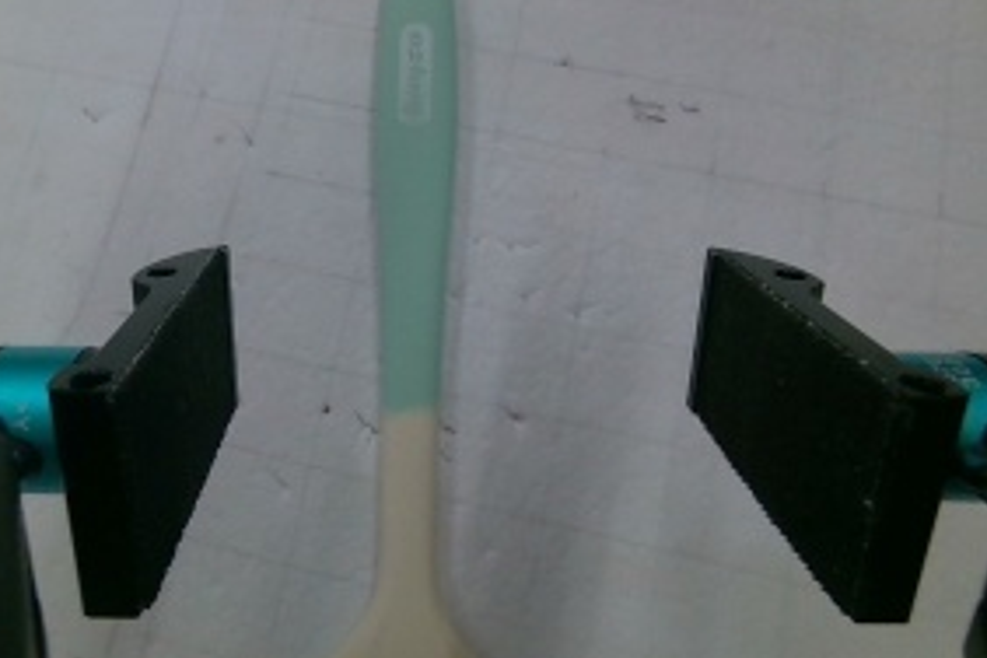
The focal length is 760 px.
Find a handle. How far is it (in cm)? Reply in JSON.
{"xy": [414, 134], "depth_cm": 16.8}
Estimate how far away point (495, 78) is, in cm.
17.3
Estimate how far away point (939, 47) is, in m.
0.169
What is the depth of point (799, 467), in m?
0.083
